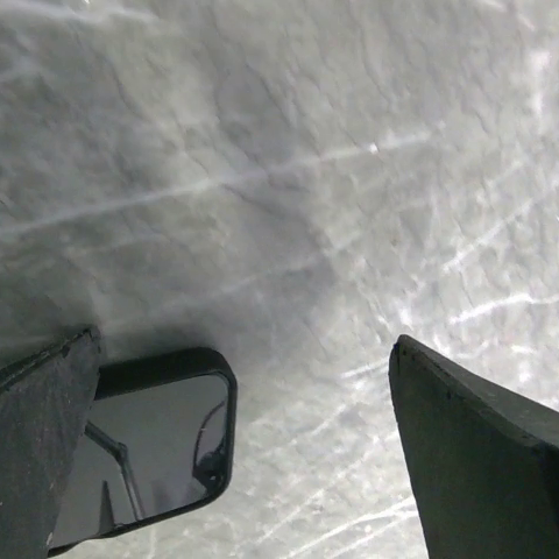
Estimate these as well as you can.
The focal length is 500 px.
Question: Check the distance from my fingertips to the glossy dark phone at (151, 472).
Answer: My estimate: 6.6 centimeters.

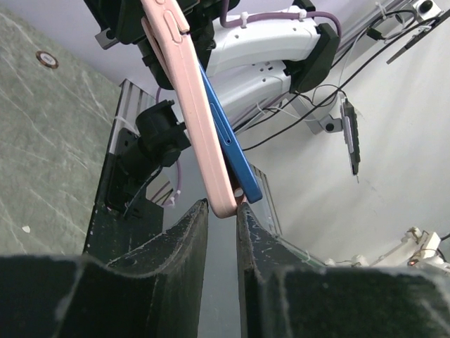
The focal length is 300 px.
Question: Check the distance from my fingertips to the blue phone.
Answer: My estimate: 3.2 centimeters.

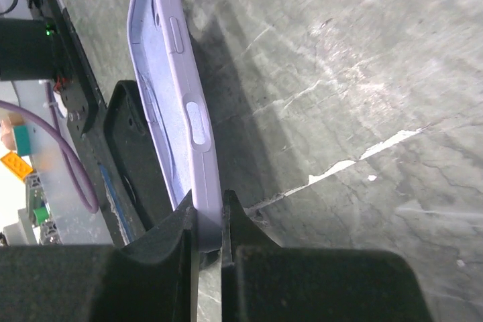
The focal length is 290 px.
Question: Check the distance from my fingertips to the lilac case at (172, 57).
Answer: My estimate: 7.0 centimeters.

